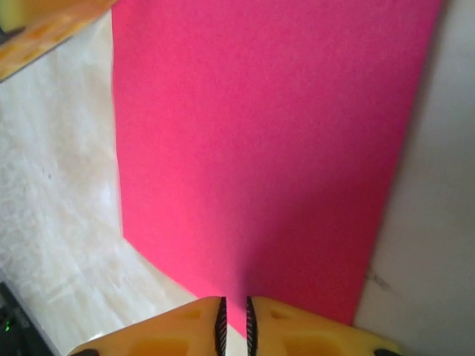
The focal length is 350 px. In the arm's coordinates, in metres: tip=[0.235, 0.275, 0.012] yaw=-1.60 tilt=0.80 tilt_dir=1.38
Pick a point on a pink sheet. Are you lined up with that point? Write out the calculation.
Pink sheet: pixel (265, 81)
Going straight down, the gripper lands at: (247, 306)
Error right in the image ≈ 0.005 m
Error up in the image ≈ 0.060 m
Image right, in the arm's axes = (cos(yaw), sin(yaw)) = (cos(-1.60), sin(-1.60)) = (-0.029, -1.000)
Image up, in the arm's axes = (-sin(yaw), cos(yaw)) = (1.000, -0.029)
Move = error right * image right + error up * image up = 0.005 * (-0.029, -1.000) + 0.060 * (1.000, -0.029) = (0.060, -0.007) m
Target = tip + move = (0.235, 0.275) + (0.060, -0.007) = (0.295, 0.268) m
Length of the move = sqrt(0.060^2 + (-0.007)^2) = 0.060 m
Lined up (within 0.02 m)? 0.060 >= 0.02, so no
